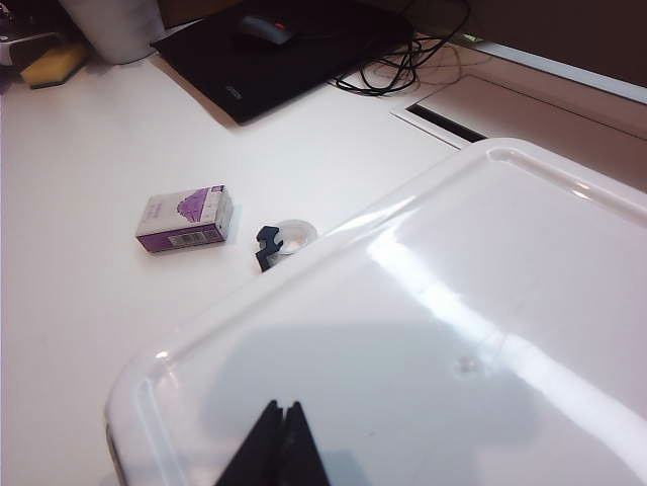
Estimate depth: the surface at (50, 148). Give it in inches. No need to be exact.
24

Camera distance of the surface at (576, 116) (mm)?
443

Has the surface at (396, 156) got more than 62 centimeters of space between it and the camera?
no

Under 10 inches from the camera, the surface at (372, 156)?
no

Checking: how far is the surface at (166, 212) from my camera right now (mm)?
416

